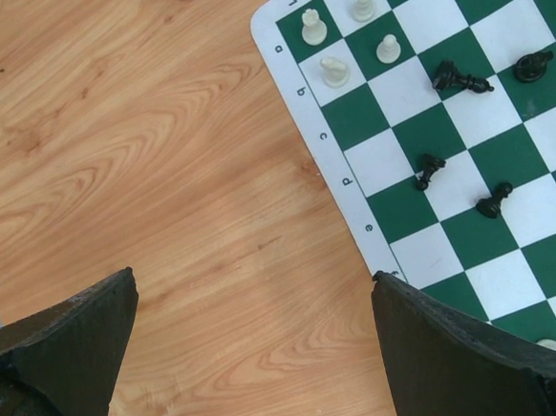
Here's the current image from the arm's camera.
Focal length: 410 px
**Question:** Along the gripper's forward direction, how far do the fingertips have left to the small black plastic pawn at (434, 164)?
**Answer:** 127 millimeters ahead.

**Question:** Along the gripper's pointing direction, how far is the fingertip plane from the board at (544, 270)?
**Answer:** About 67 millimeters.

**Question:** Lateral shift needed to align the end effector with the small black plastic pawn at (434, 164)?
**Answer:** My estimate is 119 millimeters to the right.

